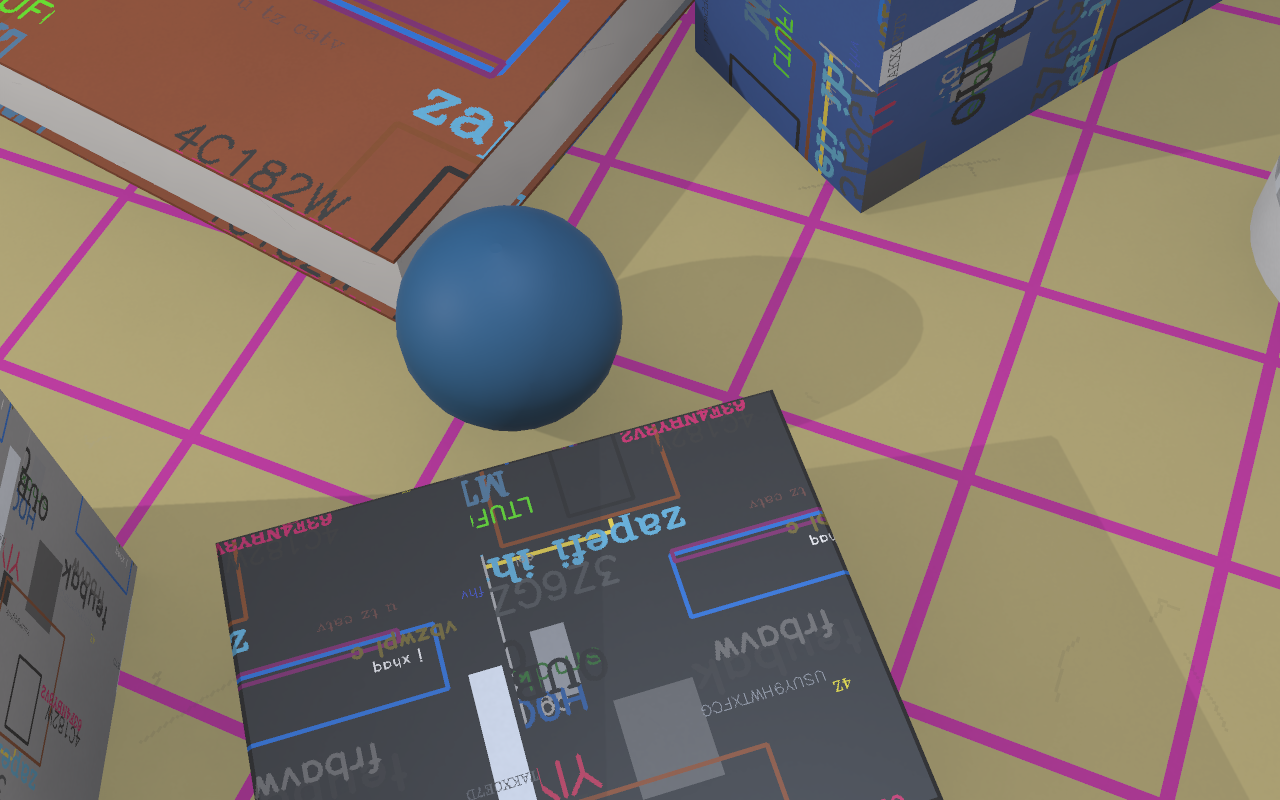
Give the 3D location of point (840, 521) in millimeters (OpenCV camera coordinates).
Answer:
(35, 21, 252)

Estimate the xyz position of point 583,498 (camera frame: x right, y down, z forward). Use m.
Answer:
(-0.009, 0.015, 0.223)

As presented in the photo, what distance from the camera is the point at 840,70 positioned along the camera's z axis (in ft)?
0.87

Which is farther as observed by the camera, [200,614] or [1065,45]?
[1065,45]

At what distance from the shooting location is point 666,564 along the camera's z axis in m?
0.22

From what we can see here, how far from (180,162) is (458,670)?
13.0 cm

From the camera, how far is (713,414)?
0.23m

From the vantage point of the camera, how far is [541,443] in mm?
263

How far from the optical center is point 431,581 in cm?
21.7

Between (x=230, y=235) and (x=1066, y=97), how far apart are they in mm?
176

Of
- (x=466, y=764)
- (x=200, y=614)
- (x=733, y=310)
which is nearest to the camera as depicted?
(x=466, y=764)

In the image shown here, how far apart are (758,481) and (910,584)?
0.04 m

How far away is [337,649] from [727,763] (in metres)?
0.06

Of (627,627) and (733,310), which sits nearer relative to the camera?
(627,627)

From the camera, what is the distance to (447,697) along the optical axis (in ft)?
0.68

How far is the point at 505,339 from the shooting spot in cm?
23.4

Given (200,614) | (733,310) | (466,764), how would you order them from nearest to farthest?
(466,764) < (200,614) < (733,310)

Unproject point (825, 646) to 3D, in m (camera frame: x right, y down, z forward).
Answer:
(0.027, 0.036, 0.209)

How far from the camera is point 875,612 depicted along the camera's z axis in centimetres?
24.2

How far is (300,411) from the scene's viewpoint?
26.8 centimetres

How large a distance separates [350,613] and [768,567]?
63mm

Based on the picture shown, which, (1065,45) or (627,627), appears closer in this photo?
(627,627)

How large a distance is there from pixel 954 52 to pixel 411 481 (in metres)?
0.13
